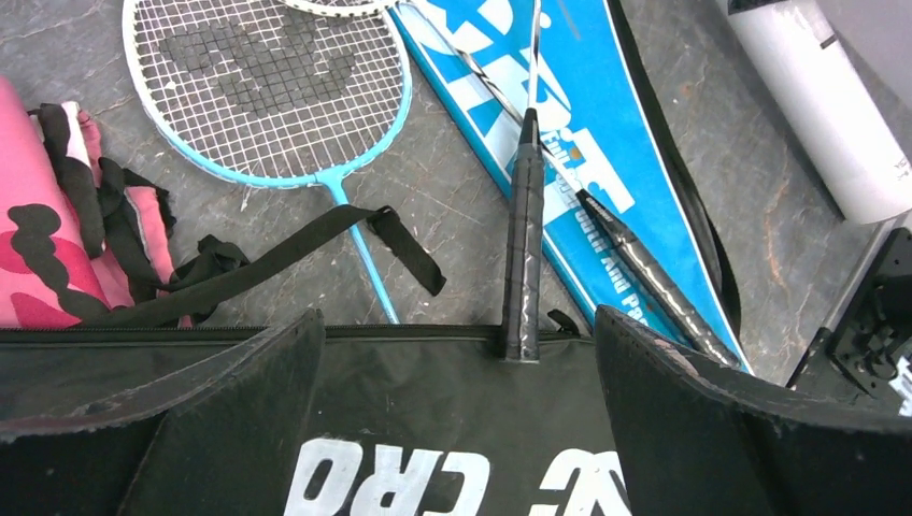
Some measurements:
Does a forward translation of 7 cm carry the gripper's fingertips past the point level with the grey racket handle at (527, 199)?

no

Is 60 cm of forward travel enough to carry the fingertips beyond the point where they line up with the blue cover at (597, 134)?

yes

Hey, can you tell whether the gripper is left or right of the grey racket handle in this picture?

left

is the claw on the left of the blue cover at (597, 134)?

yes

